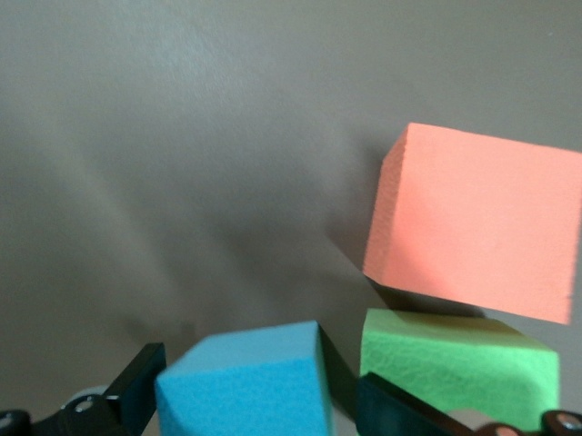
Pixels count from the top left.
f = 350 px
Which way, right or left in the camera view, would the blue block located at (253,381) need to slide to close the horizontal gap with the orange block located at (476,222)?
Answer:
right
If the green block located at (457,362) started tipping sideways toward the blue block located at (253,381), which side of the green block located at (457,362), right or left as the camera sees it, would need a brace?
Answer:
left
Which side of the gripper, right or left, faces away from the green block located at (457,362) in the camera image?
Answer:
left
Measuring distance in pixels from the image's bottom edge, which of the green block located at (457,362) or the orange block located at (476,222) is farther?
Answer:
the orange block
